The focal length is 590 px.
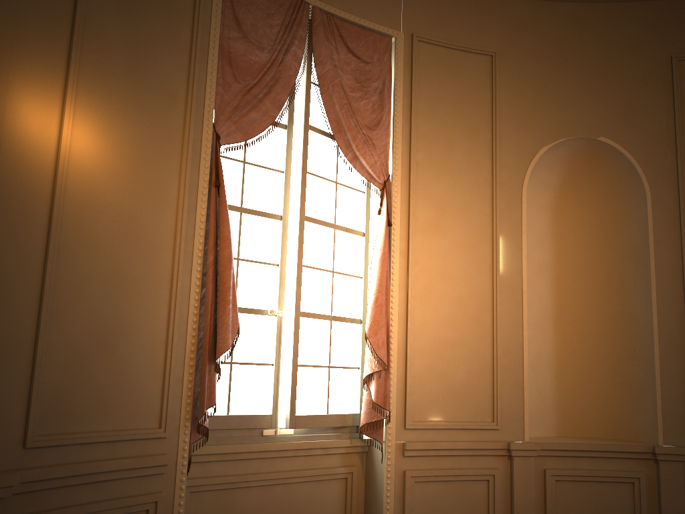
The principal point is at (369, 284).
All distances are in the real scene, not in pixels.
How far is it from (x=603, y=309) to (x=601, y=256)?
43cm

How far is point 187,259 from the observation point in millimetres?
3153

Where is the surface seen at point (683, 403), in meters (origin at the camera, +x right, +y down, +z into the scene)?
(2.19, 0.83, 4.13)

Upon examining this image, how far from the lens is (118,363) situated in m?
2.80

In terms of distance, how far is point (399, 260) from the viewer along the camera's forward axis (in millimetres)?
4043

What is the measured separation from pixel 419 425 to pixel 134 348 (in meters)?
1.90

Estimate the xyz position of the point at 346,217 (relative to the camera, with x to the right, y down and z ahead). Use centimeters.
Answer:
(-16, -47, 412)

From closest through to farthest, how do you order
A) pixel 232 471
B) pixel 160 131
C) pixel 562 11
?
pixel 160 131 < pixel 232 471 < pixel 562 11

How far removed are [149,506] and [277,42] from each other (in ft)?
9.06

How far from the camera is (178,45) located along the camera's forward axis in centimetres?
321

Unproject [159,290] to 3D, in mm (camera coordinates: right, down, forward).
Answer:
(-1066, 29, 3007)

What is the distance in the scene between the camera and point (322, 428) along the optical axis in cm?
385

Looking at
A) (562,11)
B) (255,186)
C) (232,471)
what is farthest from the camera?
(562,11)

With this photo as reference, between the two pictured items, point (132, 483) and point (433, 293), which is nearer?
point (132, 483)

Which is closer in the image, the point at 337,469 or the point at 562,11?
the point at 337,469

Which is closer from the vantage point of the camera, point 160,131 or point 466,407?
point 160,131

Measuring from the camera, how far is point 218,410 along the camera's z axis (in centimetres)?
346

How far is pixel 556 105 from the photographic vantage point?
14.9ft

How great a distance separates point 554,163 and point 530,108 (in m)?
0.50

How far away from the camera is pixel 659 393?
417 centimetres

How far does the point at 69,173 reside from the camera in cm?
265

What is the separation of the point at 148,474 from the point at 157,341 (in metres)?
0.64

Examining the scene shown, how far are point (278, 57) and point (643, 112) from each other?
109 inches
